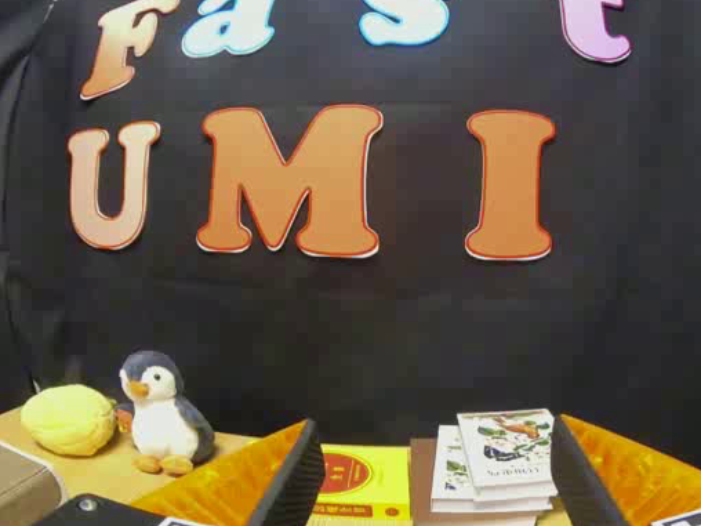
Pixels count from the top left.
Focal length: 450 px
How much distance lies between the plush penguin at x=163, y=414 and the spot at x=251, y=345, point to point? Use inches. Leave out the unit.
10.9
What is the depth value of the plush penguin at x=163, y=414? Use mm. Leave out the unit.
626
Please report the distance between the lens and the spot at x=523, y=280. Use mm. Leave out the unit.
776
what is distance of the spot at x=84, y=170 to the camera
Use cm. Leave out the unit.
93.8
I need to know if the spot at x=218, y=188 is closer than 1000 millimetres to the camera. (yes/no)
yes
